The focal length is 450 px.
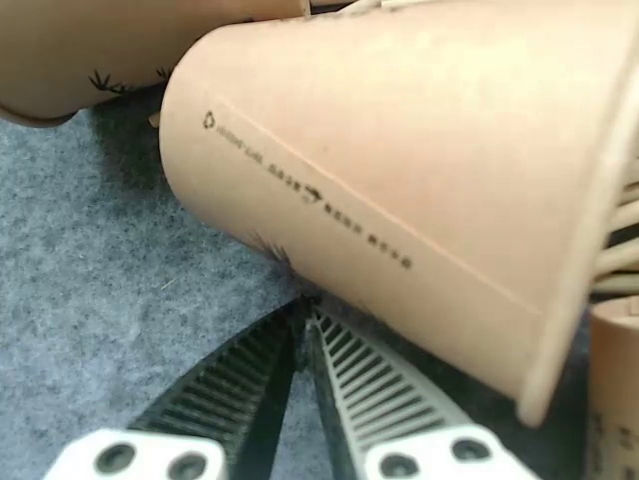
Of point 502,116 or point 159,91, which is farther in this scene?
point 159,91

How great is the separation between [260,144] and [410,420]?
59 mm

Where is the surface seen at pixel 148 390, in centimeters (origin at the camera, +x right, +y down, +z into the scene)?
(-5.6, 5.0, 14.9)

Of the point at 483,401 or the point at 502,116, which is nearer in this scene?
the point at 502,116

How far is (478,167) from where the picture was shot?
0.063 metres

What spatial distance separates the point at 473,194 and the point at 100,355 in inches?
5.52

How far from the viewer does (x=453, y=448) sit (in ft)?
0.246

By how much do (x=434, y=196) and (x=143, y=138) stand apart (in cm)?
12.5

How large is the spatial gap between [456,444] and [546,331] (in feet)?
0.089

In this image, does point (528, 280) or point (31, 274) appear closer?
point (528, 280)

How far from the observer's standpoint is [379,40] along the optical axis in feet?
0.247

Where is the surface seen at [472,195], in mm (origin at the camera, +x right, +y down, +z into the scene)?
(22, -6, 64)

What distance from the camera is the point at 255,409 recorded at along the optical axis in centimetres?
9.1

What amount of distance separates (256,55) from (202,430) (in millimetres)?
73

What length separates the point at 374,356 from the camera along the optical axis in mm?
101

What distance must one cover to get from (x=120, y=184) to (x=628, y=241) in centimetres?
15.7

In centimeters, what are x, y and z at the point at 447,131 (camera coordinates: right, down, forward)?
(1.9, -1.6, 6.6)

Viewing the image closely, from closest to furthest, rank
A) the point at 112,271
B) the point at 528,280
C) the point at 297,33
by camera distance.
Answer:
the point at 528,280, the point at 297,33, the point at 112,271

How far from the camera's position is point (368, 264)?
0.077 metres

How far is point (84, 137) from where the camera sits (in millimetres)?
164

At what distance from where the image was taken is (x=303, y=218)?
8.2 centimetres

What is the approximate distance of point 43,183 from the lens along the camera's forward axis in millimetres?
166

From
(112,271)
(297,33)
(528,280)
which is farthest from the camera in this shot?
(112,271)
